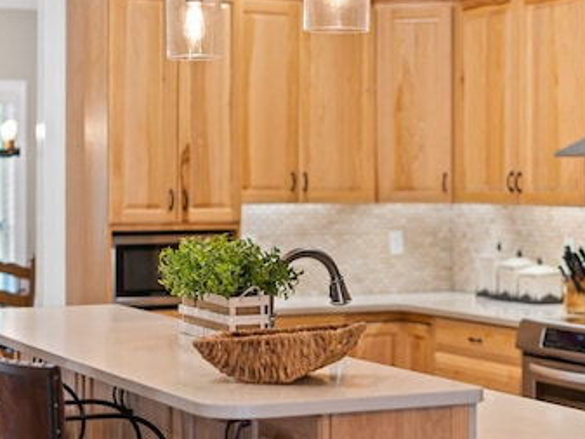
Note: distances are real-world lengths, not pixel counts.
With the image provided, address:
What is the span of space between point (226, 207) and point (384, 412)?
141 inches

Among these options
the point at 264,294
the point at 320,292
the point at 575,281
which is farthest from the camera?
the point at 320,292

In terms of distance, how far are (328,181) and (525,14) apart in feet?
3.92

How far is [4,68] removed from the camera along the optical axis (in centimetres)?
948

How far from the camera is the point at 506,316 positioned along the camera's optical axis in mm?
5787

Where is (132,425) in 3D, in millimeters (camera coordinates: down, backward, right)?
(542, -3738, -418)

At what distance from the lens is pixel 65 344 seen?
3674 mm

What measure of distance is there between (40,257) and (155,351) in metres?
3.04

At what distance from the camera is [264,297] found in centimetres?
351

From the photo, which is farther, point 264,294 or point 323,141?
point 323,141

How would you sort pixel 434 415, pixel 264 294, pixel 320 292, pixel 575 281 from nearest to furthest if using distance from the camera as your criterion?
pixel 434 415 < pixel 264 294 < pixel 575 281 < pixel 320 292

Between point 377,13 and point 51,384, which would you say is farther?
point 377,13

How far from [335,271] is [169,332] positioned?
30.2 inches

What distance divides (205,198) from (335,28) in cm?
289

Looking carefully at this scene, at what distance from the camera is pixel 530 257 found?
21.5ft

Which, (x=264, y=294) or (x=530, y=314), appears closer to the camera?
(x=264, y=294)

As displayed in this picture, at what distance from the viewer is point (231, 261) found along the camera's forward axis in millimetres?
3505

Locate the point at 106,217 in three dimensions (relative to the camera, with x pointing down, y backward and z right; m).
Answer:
(-0.01, -6.06, -0.79)

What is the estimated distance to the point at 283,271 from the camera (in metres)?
3.54

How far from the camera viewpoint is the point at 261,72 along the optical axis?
6.51 meters

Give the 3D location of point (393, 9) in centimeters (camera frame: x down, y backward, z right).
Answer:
(-99, -666, 47)

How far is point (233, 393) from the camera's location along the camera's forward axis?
2785 mm

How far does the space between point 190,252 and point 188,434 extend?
47 centimetres
